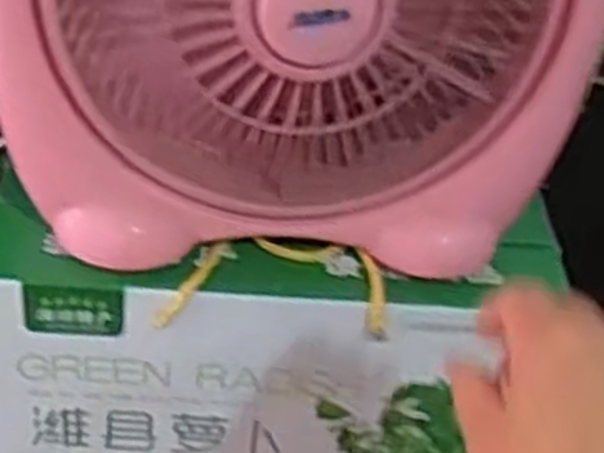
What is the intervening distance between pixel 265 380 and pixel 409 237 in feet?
0.405

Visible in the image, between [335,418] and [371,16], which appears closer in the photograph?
[371,16]

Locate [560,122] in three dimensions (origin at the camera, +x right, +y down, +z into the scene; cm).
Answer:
(14.3, -5.8, 59.3)

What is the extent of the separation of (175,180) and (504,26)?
0.211 metres

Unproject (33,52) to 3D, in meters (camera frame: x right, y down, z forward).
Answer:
(-0.137, -0.088, 0.543)

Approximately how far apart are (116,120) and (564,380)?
1.003 ft

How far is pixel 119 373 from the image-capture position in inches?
25.00

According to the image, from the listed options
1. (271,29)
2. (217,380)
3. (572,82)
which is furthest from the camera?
(217,380)

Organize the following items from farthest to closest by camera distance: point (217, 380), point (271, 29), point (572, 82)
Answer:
point (217, 380)
point (572, 82)
point (271, 29)

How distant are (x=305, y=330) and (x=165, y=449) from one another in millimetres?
136

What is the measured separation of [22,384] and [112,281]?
93 millimetres

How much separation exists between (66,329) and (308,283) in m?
0.143

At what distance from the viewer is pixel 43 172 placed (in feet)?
1.902

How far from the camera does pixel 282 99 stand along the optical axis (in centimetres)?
55.8

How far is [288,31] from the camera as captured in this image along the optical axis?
0.521 meters

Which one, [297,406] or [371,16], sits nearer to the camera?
[371,16]

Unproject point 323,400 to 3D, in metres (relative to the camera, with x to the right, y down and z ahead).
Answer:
(0.013, 0.107, 0.649)

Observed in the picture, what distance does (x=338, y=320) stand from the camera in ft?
1.999

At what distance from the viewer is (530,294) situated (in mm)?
397

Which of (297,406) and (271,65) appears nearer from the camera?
(271,65)

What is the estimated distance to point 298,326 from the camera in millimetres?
611

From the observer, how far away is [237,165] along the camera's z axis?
1.993 feet

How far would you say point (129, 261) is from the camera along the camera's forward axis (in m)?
0.604
